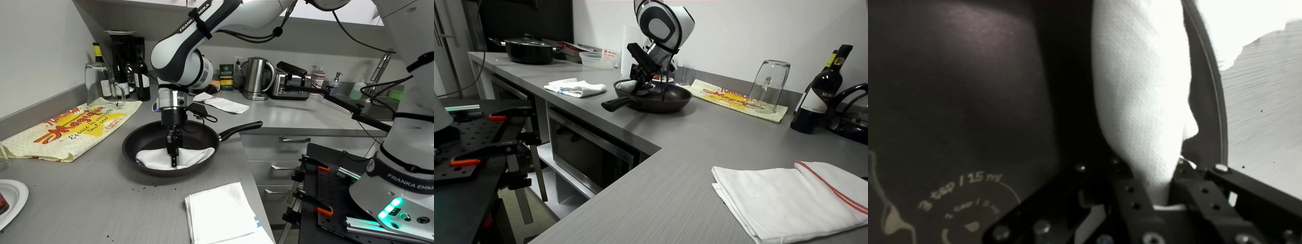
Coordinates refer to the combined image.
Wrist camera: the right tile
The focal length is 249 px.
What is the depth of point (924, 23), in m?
0.113
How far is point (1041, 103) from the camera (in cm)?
14.9
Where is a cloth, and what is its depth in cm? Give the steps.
Position in the image: (1139, 84)
Opposite edges: (1096, 106), (1188, 96)
Size in pixels = sqrt((1188 - 1096)^2 + (106 - 96)^2) = 93 px
Actual size: about 4.7 cm
Depth = focal length * actual size / size in pixels = 249 * 4.7 / 93 = 12.6 cm
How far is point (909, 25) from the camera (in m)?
0.110
